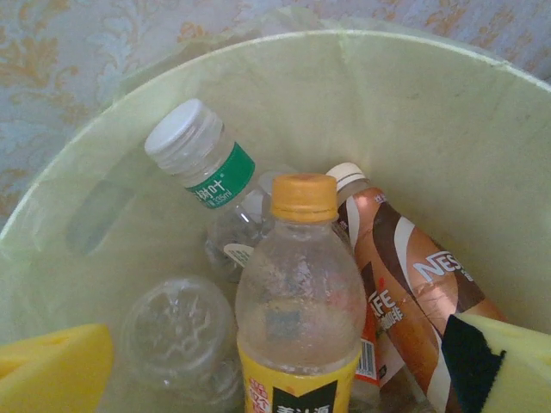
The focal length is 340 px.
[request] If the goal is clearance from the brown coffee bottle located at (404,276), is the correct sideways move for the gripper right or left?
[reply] Left
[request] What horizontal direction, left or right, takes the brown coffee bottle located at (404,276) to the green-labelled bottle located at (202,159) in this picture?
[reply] Left
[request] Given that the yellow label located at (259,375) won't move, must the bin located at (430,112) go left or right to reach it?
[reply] Left
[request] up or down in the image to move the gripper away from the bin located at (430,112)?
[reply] Down
